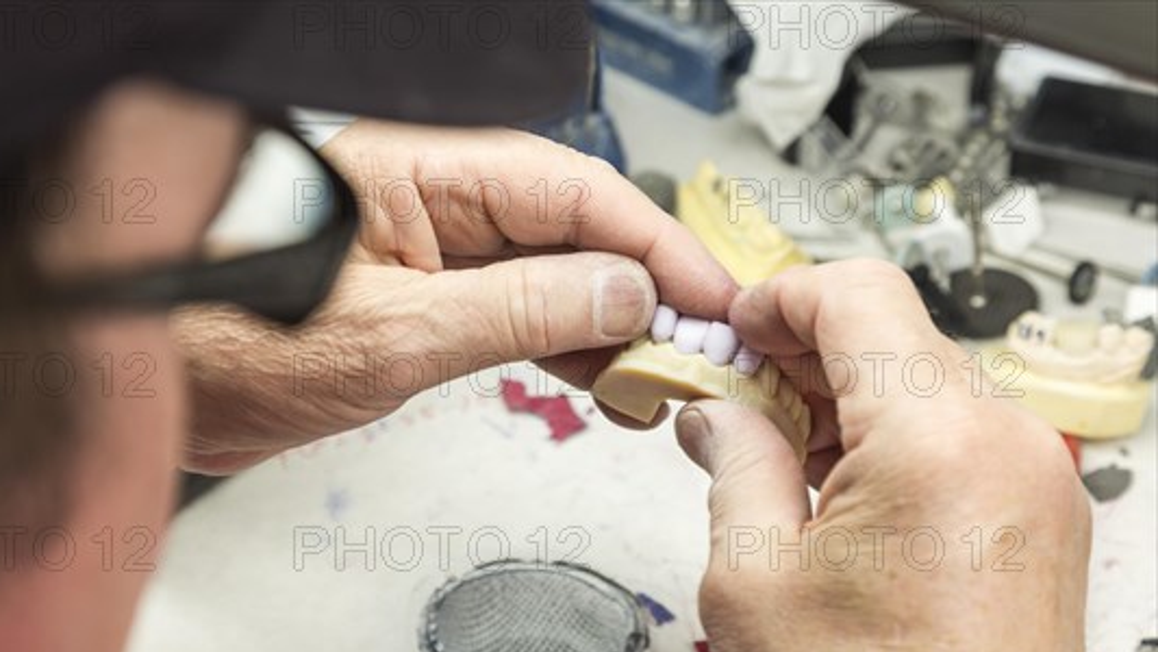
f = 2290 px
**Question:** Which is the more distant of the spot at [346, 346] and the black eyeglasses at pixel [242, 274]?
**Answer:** spot at [346, 346]

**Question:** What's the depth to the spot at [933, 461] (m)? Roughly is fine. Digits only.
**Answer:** 0.99

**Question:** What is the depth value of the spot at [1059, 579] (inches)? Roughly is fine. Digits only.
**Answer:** 39

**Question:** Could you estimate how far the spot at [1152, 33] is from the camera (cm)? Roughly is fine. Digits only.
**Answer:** 109

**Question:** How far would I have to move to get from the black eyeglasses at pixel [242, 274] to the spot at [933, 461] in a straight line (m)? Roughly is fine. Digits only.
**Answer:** 0.34

